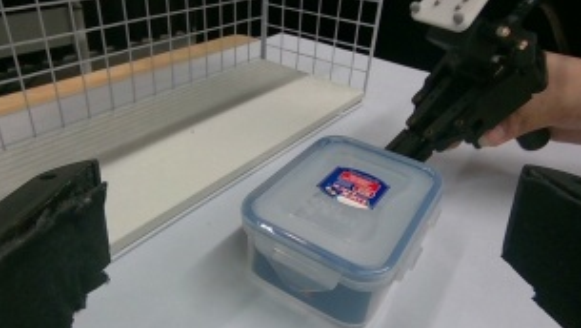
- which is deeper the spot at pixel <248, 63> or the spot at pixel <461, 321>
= spot at pixel <248, 63>
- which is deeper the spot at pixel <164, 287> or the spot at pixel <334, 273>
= spot at pixel <164, 287>
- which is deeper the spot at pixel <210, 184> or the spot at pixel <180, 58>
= spot at pixel <180, 58>
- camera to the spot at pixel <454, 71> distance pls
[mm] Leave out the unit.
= 321
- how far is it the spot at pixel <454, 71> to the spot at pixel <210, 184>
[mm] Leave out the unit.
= 204
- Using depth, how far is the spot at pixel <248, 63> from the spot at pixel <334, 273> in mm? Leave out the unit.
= 390
